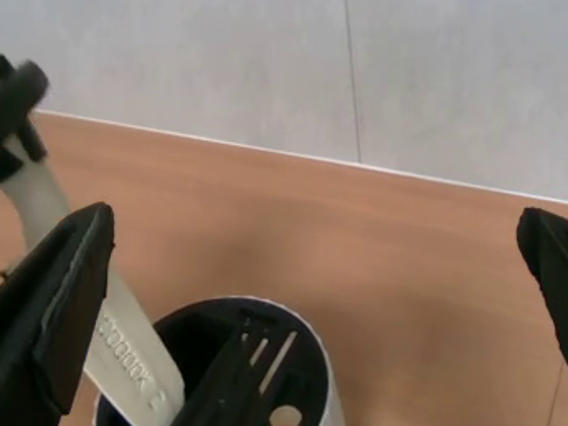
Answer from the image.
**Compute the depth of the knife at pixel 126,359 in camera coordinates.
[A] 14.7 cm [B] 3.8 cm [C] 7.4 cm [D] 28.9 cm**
D

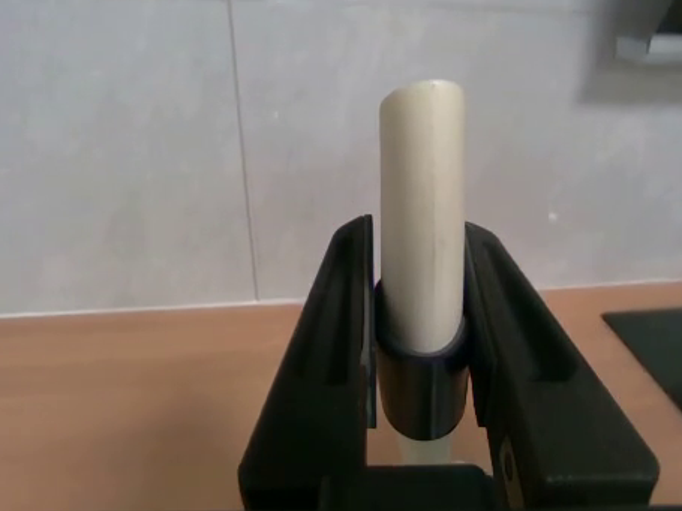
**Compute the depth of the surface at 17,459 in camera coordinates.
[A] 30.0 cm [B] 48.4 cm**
B

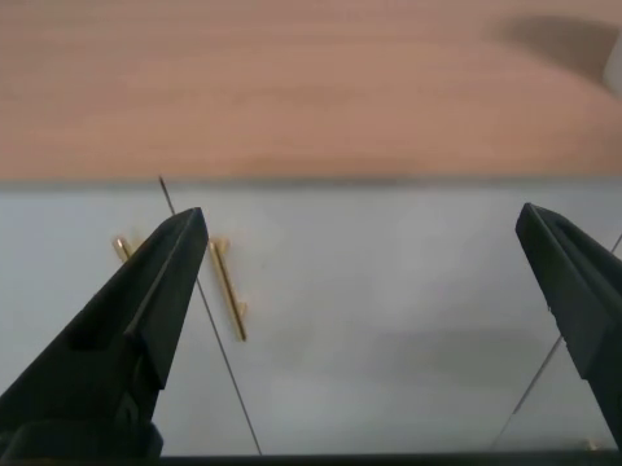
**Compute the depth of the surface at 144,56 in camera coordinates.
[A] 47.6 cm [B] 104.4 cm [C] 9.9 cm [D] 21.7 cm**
A

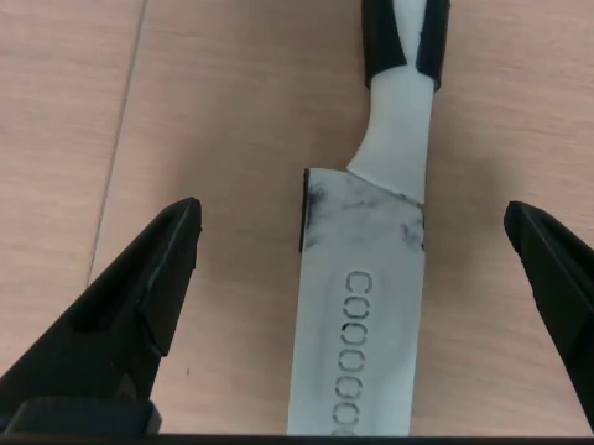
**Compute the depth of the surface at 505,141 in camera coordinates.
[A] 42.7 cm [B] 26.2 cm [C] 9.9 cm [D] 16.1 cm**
D

